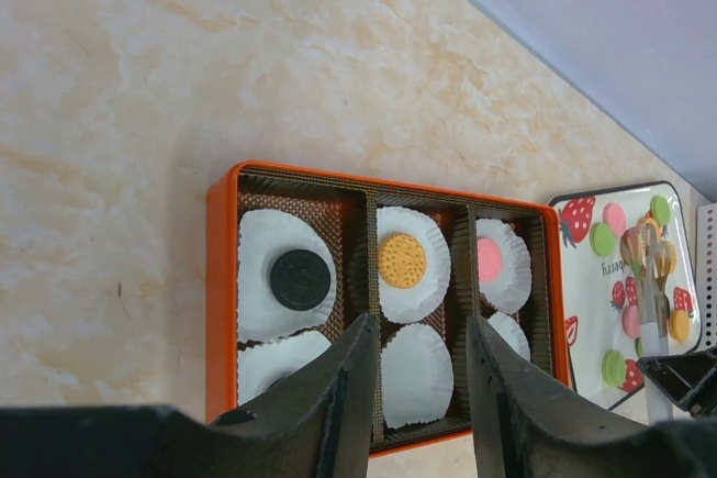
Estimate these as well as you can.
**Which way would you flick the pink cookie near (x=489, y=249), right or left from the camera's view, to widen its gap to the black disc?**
right

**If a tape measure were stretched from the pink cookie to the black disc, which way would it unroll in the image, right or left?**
left

